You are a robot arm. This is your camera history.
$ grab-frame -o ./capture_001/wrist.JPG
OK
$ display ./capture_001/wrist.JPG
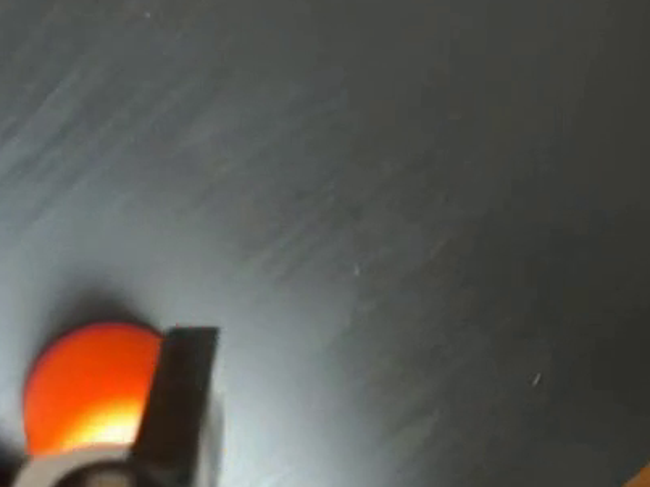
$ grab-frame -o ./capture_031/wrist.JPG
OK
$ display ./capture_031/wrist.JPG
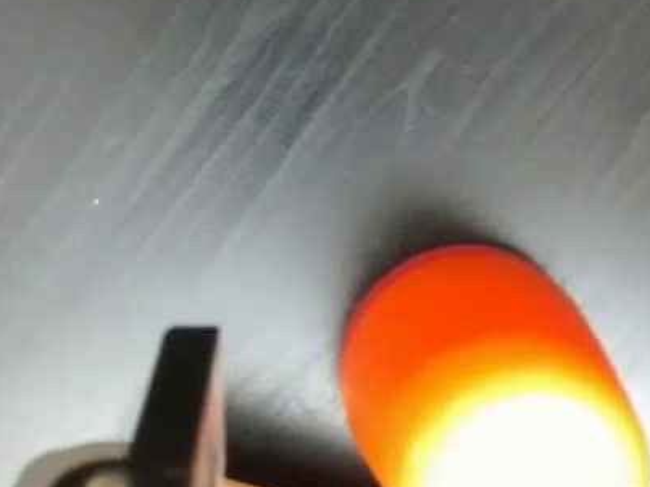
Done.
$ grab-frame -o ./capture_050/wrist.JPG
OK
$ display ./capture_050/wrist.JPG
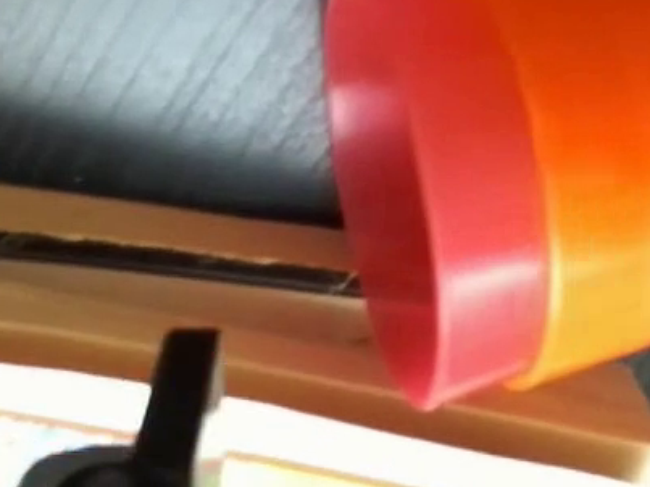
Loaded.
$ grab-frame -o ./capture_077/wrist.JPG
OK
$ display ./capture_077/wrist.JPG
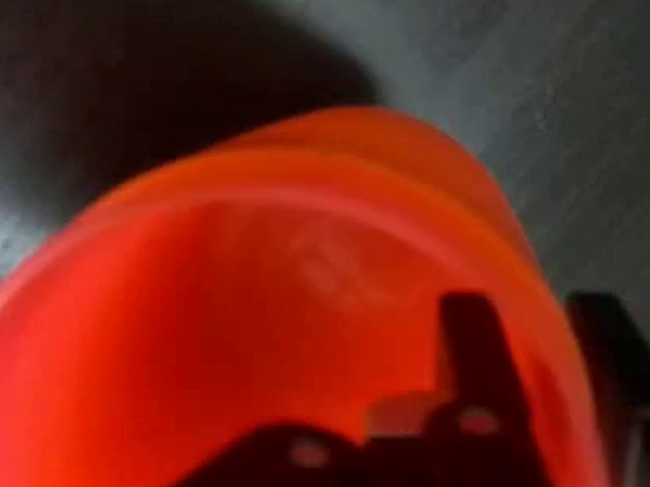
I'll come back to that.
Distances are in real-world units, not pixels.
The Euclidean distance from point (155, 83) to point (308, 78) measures 0.031 m.
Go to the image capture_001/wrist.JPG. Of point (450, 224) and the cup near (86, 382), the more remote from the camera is point (450, 224).
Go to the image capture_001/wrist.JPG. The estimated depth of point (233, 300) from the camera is 0.559 m.
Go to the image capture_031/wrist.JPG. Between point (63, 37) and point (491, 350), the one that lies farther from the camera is point (63, 37).
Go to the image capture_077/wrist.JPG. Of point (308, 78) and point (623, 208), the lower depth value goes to point (308, 78).
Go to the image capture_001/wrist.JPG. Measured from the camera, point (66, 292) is 0.538 m away.
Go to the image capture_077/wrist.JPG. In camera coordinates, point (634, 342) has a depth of 0.149 m.
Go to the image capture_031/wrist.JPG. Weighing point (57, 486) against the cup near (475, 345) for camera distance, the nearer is point (57, 486).
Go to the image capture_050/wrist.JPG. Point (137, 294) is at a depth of 0.235 m.
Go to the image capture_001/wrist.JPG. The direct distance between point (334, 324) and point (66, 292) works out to 0.129 m.
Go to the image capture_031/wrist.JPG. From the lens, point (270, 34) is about 0.352 m away.
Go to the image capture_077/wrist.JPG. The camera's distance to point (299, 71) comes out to 0.226 m.
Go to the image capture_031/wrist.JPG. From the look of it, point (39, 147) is 0.355 m from the camera.
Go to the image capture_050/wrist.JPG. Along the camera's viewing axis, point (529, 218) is 0.178 m out.
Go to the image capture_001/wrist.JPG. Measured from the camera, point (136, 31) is 0.532 m away.
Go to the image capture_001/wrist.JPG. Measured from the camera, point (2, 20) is 0.516 m away.
